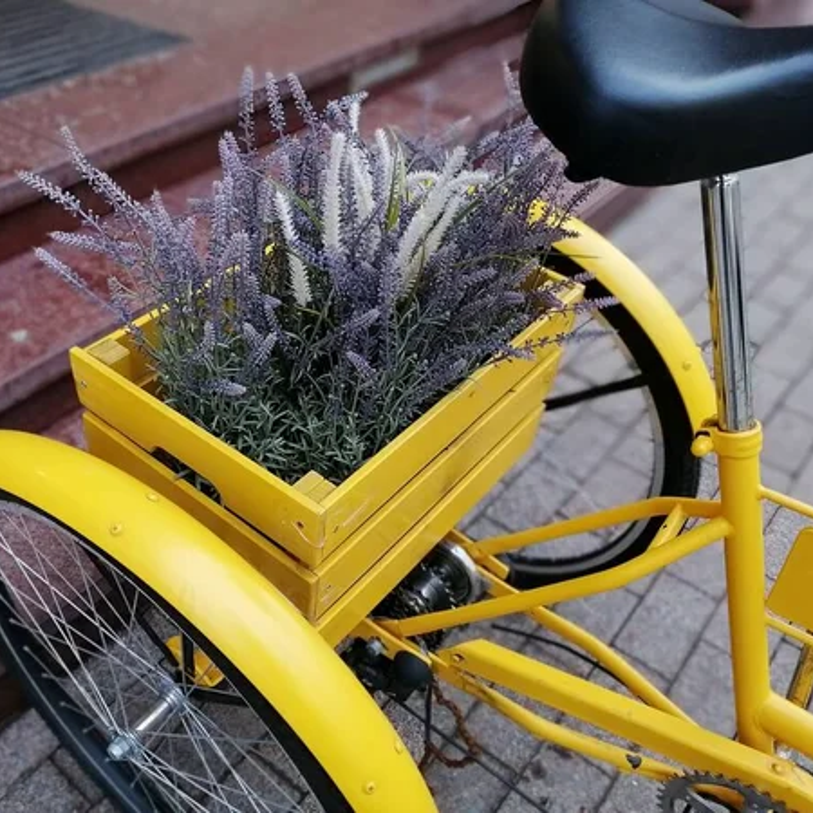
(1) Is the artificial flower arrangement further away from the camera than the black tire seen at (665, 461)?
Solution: no
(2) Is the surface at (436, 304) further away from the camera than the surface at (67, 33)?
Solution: no
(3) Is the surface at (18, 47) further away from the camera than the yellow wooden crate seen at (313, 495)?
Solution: yes
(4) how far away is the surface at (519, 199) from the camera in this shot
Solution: 1.33 m
